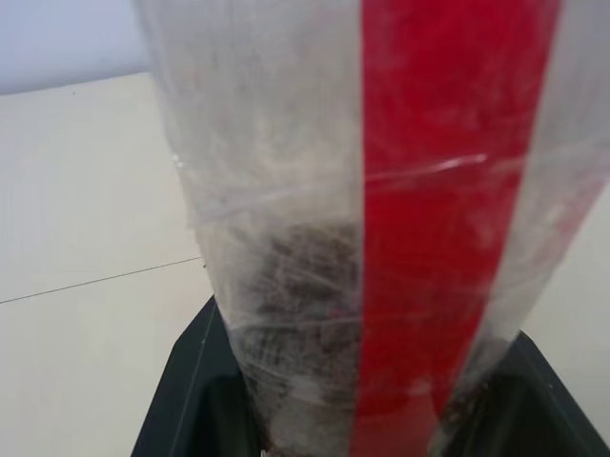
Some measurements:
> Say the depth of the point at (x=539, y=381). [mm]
I'd say 64 mm.
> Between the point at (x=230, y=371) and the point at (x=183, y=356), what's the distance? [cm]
It's about 0.9 cm.
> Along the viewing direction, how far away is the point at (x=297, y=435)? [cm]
6.4 cm.
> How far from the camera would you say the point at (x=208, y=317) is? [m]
Somewhere near 0.071 m.
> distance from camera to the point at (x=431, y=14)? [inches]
The point at (x=431, y=14) sits about 4.3 in away.
